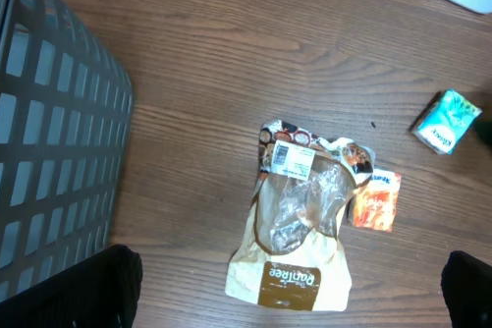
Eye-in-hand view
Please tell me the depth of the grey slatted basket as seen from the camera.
20.6 centimetres.
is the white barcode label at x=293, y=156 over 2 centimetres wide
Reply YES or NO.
YES.
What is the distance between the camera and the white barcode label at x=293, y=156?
37.9 centimetres.
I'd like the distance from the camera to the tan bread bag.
37.4 centimetres.
